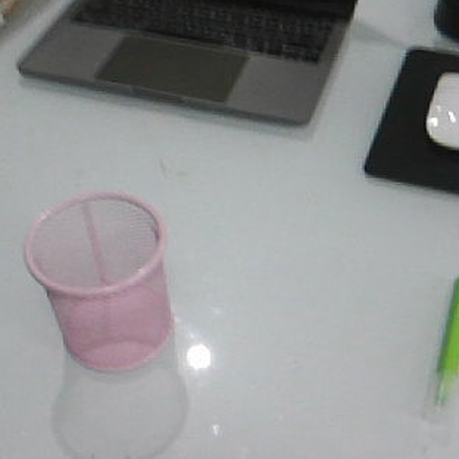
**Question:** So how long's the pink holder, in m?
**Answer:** Roughly 0.123 meters.

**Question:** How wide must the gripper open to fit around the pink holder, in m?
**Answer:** Roughly 0.079 meters.

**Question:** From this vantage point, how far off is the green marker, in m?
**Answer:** Roughly 0.534 meters.

